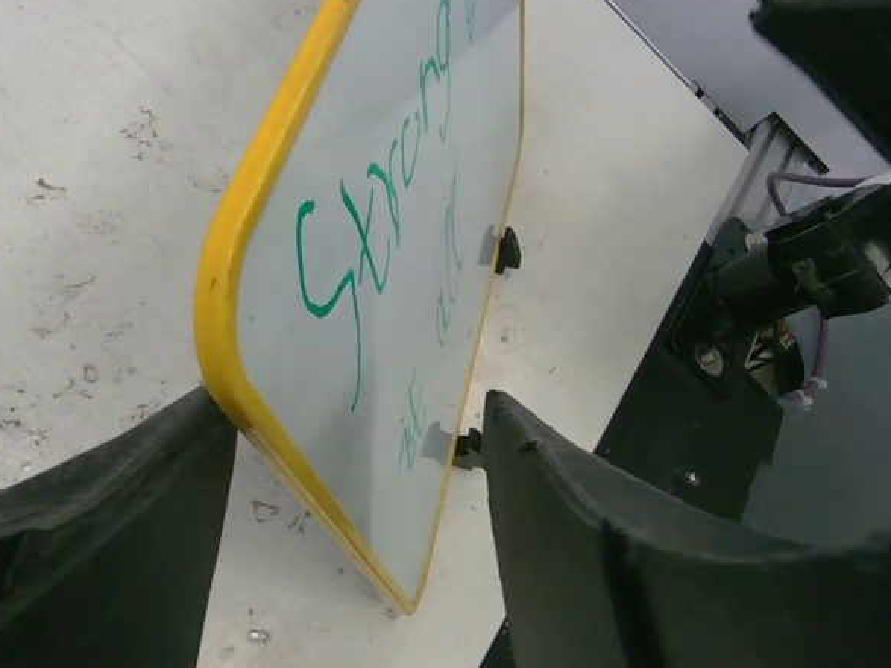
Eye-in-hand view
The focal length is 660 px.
Question: Could you tell me how far to the left or right the whiteboard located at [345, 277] is from the fingers?
Answer: left 3 mm

Question: How far does the camera sit from the whiteboard?
Answer: approximately 167 mm

